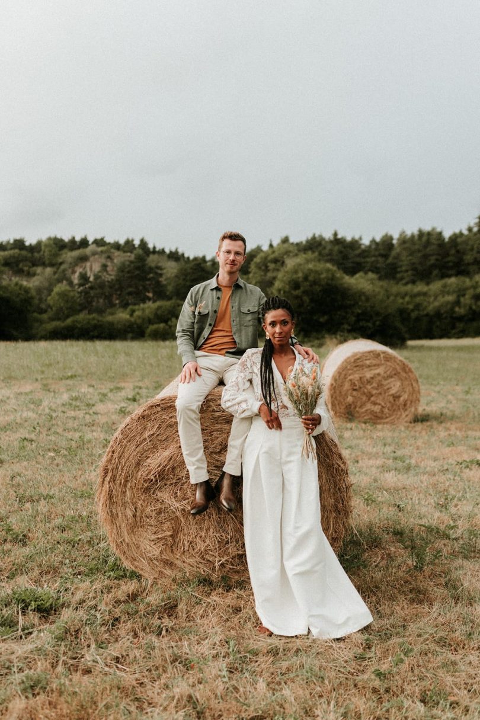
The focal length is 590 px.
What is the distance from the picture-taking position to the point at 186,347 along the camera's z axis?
4.46 metres

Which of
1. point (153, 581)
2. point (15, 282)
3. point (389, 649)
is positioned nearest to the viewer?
point (389, 649)

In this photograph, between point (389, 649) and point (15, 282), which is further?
point (15, 282)

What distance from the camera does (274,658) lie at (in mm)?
3131

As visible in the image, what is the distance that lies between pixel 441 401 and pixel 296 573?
32.9ft

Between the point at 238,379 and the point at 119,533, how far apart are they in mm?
1434

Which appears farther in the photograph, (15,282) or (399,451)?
(15,282)

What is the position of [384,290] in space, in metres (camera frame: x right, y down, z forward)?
(9.92, -4.77, 40.53)

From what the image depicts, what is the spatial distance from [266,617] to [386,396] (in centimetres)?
728

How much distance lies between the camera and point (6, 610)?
3512 millimetres

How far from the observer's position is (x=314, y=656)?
10.3 feet

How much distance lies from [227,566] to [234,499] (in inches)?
21.7

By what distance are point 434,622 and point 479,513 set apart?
218 centimetres

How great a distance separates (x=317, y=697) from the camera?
2.80 metres

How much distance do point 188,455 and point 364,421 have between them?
6653 mm

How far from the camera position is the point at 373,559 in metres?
4.46

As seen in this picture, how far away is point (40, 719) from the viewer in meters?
2.61

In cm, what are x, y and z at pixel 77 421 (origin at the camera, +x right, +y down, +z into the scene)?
(-257, 97, 932)

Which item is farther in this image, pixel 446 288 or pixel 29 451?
pixel 446 288

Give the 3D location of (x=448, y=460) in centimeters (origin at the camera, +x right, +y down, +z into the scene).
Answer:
(262, 126, 741)

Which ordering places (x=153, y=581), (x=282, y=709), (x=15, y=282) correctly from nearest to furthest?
1. (x=282, y=709)
2. (x=153, y=581)
3. (x=15, y=282)

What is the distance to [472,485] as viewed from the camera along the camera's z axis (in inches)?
249

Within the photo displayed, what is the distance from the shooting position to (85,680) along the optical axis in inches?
114
